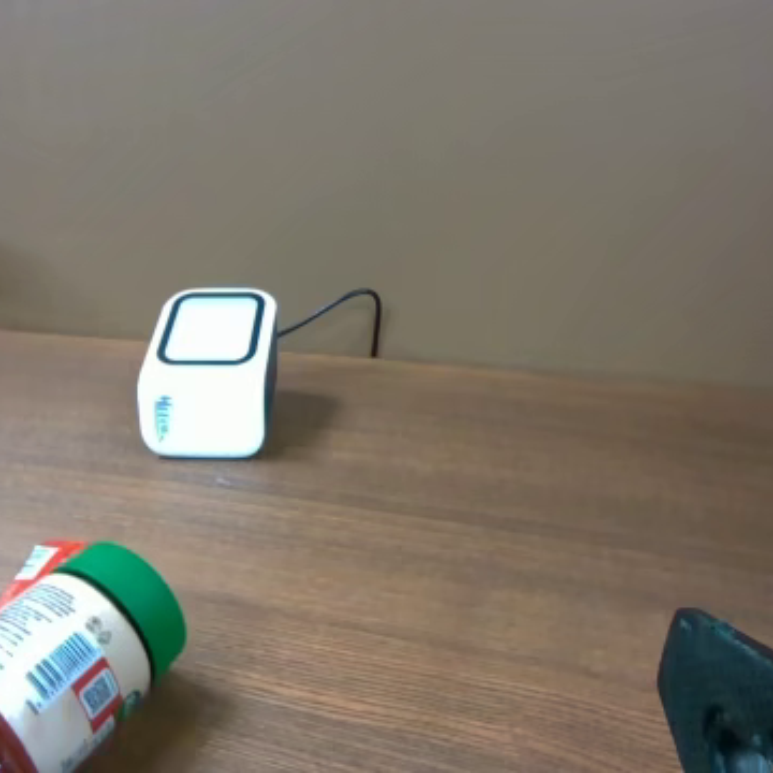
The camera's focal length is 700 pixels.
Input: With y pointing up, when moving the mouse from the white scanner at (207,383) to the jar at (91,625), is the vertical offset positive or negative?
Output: Negative.
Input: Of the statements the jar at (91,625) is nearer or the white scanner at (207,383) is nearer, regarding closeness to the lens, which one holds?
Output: The jar is nearer.
